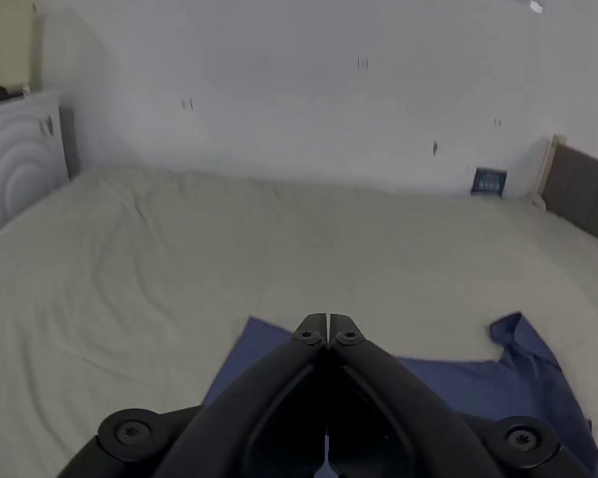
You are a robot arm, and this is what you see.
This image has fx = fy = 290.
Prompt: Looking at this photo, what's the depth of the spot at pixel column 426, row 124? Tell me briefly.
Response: It's about 95.2 centimeters away.

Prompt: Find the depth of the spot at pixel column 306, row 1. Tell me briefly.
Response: I'd estimate 74.9 centimeters.

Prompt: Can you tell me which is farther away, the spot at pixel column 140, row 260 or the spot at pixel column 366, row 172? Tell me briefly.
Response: The spot at pixel column 366, row 172, it's more distant.

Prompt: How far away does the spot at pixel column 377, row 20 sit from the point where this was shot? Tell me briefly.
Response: 76.6 centimeters from the camera.

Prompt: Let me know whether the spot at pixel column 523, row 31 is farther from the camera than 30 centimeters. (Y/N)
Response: Y

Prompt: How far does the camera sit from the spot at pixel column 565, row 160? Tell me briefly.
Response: Maybe 80.6 centimeters.

